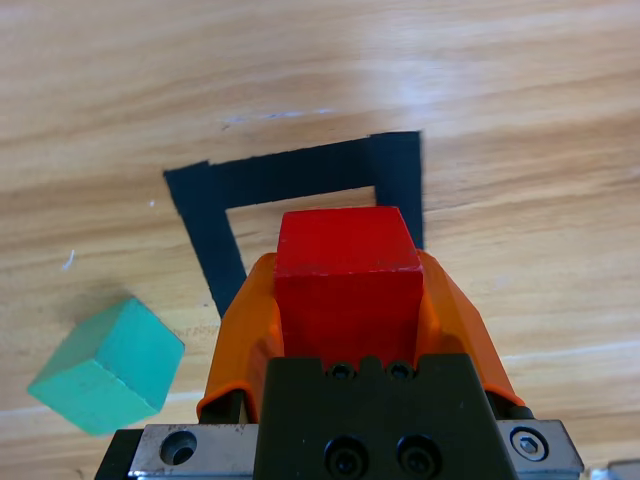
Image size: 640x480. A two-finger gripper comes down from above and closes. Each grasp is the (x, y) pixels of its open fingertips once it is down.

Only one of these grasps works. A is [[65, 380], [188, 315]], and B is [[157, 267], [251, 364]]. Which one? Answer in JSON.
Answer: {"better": "A", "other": "misses"}

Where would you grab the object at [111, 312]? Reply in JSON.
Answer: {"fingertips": [[63, 303], [170, 390]]}

